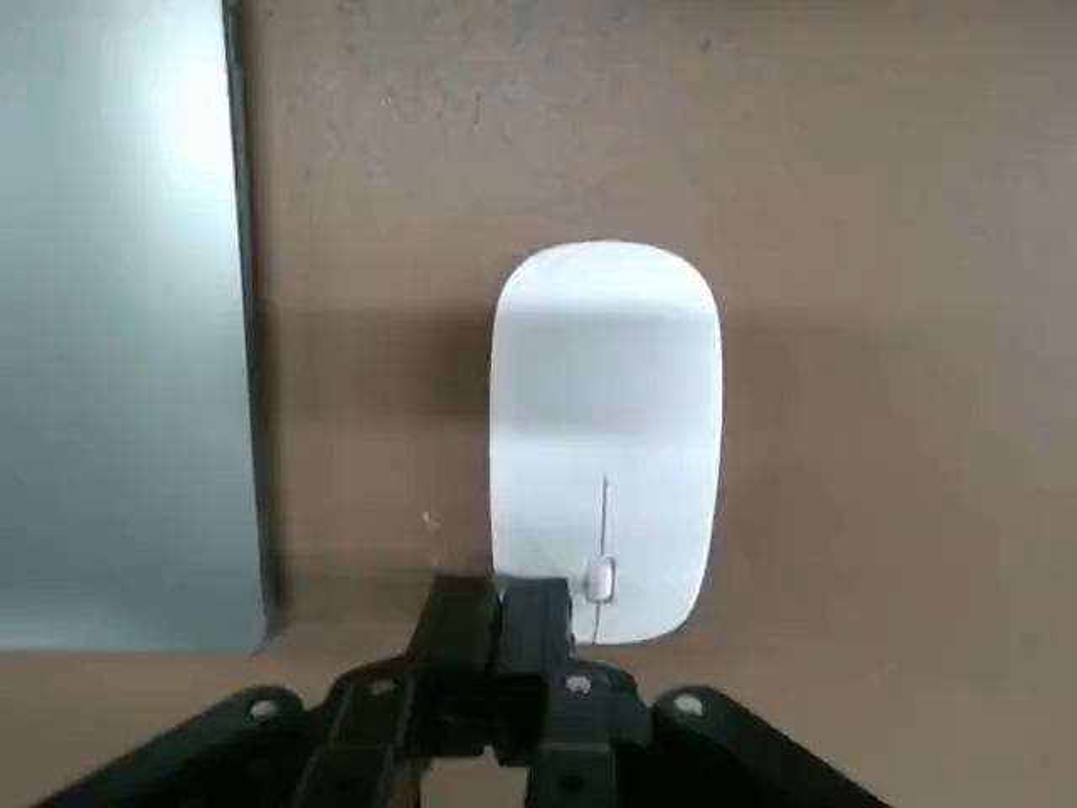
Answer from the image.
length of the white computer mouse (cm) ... 11
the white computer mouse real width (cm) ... 6
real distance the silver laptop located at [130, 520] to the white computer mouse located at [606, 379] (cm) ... 14
